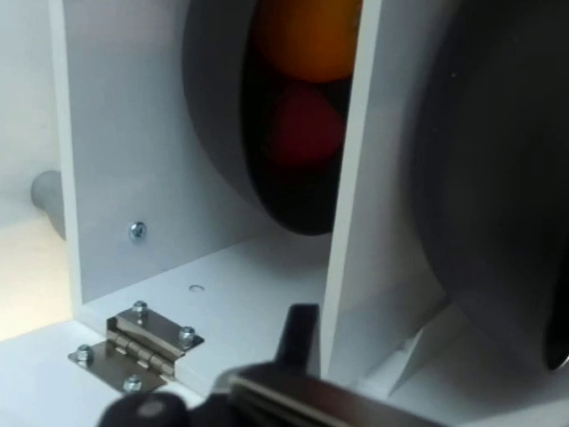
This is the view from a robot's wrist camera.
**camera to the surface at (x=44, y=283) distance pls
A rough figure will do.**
37 cm

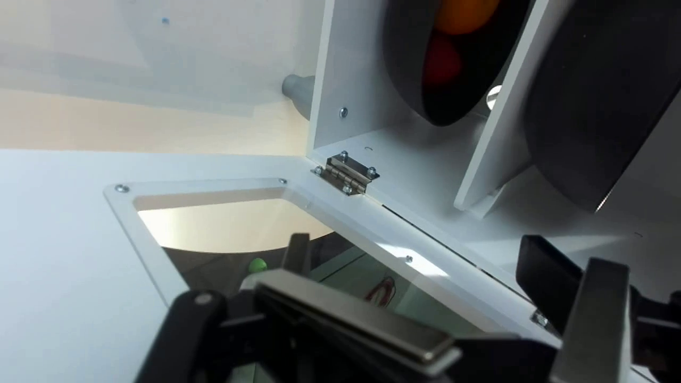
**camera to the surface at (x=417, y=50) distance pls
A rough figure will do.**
28 cm

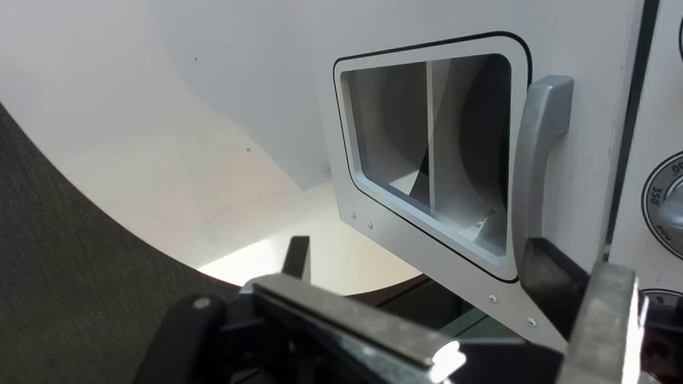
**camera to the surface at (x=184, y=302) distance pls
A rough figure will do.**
11 cm

